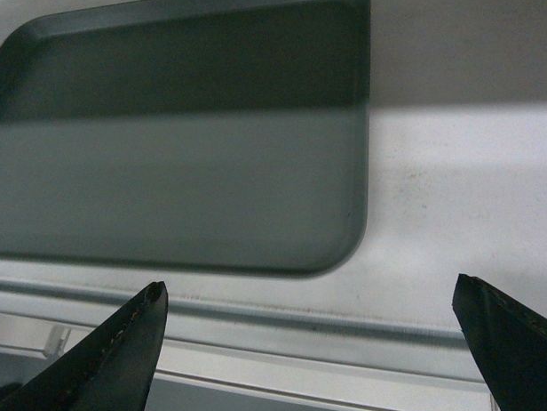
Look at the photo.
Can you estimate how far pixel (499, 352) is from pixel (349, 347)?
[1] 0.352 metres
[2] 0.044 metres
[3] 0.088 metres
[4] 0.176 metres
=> 3
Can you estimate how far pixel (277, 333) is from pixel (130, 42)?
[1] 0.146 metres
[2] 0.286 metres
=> 2
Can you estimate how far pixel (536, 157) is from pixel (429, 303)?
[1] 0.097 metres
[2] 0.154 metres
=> 1
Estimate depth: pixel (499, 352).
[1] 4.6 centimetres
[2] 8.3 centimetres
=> 2
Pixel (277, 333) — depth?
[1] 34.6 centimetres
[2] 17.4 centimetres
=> 2
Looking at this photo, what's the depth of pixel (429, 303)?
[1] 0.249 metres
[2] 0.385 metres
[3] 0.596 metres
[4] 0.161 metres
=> 4
